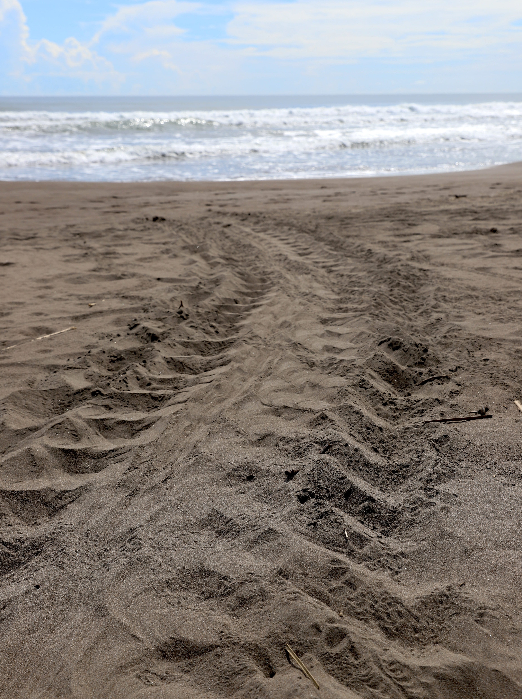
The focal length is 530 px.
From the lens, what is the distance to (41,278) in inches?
203

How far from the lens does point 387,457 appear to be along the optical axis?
243cm

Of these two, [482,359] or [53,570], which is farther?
[482,359]

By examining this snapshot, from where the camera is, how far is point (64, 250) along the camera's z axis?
6.13 metres

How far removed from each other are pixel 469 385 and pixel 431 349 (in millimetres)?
512

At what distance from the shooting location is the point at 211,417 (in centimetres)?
280

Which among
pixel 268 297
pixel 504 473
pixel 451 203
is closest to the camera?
pixel 504 473

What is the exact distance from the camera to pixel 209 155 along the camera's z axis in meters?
17.1

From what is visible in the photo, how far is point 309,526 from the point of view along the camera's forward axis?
1974 millimetres

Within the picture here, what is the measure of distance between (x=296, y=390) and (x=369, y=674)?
1.67 m

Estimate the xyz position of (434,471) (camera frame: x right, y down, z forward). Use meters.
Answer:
(0.75, 0.52, 2.29)

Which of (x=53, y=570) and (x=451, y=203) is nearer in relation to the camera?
(x=53, y=570)

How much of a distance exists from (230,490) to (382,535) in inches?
25.4

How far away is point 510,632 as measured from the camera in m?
1.56

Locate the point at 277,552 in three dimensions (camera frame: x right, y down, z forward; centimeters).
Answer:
(6, 71, 187)

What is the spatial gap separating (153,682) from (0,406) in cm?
198

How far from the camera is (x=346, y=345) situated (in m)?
3.52

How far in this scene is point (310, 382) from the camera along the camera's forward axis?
10.1ft

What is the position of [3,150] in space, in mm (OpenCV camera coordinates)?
(-8498, -6578, 17065)

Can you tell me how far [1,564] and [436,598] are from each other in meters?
1.58

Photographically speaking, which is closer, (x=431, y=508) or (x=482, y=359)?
(x=431, y=508)

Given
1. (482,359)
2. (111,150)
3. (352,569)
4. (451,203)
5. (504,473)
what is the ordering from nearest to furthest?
(352,569)
(504,473)
(482,359)
(451,203)
(111,150)

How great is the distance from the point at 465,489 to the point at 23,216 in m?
7.88
